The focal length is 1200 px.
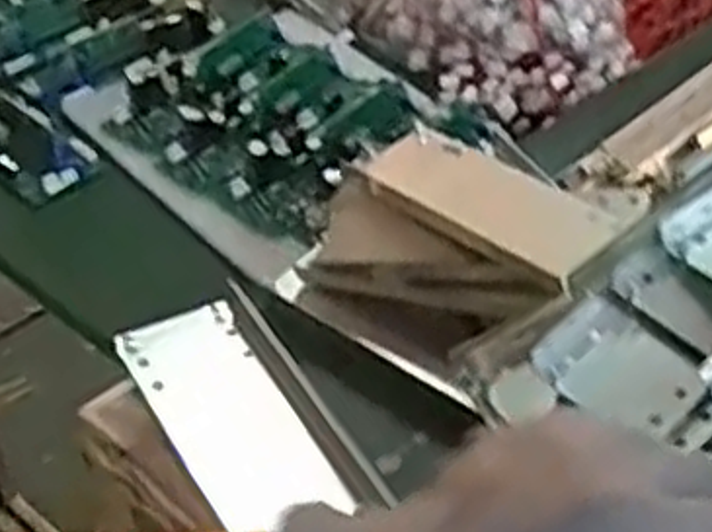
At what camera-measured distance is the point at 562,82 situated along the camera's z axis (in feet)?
2.92

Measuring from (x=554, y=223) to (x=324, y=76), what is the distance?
0.35 m

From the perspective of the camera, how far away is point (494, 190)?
65.9 cm

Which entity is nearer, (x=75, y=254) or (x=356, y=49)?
(x=75, y=254)

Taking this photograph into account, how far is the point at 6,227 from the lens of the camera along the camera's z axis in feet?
2.90

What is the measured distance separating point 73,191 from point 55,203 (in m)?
0.01

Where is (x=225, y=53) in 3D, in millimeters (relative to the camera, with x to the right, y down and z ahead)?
(-101, -166, 943)

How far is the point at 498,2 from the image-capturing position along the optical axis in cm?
91.0

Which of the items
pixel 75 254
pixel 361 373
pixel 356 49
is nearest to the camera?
pixel 361 373

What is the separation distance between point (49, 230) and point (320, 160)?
0.20 meters

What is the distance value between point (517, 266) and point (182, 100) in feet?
1.21

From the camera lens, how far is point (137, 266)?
837 mm

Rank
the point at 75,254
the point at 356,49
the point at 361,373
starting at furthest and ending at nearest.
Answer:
the point at 356,49 → the point at 75,254 → the point at 361,373

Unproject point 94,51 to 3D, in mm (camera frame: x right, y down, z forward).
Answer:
(-202, -168, 952)

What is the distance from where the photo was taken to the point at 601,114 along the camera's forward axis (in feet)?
2.63

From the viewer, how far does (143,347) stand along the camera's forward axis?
0.60 m

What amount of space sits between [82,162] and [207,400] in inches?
13.14

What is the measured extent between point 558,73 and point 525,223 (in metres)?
0.29

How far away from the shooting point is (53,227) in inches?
34.01

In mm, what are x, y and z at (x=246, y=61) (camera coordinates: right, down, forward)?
(-84, -159, 937)

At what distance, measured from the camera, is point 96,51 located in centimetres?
95.3

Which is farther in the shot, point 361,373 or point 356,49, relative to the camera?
point 356,49

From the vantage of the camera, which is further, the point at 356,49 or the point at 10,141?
the point at 356,49
